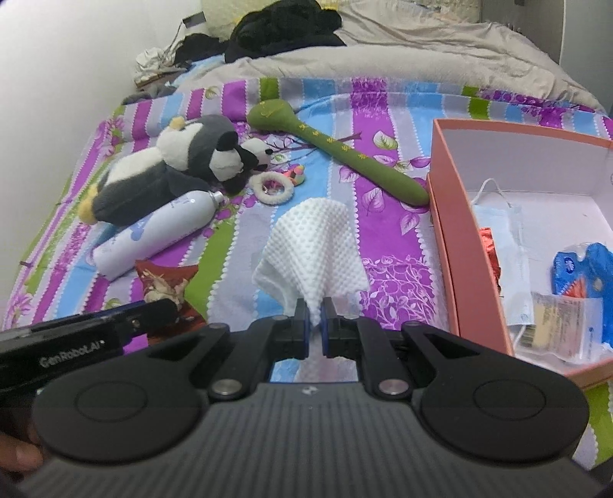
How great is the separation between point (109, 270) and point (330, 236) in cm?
38.5

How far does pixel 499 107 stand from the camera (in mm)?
491

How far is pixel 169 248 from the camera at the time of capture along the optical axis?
16.30 inches

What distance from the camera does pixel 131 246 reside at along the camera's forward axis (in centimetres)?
36.9

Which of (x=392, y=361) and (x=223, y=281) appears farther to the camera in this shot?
(x=223, y=281)

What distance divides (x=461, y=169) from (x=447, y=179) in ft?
0.389

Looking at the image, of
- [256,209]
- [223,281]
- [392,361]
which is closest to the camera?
[392,361]

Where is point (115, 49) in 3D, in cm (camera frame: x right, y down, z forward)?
(-121.9, -115.9, 116.3)

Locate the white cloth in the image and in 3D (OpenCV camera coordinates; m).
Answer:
(312, 249), at (0.001, 0.007, 0.150)

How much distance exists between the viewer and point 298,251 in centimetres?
15.0

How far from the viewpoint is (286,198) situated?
16.61 inches

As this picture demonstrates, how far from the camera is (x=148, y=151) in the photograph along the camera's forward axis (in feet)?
1.451

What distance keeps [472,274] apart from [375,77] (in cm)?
53.7

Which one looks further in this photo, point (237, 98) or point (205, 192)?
point (237, 98)

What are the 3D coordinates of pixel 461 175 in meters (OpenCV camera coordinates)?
(0.215, -0.086, 0.360)

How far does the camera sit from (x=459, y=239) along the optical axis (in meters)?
0.235

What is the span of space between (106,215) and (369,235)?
0.416 metres

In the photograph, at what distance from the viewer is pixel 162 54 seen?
4.481 feet
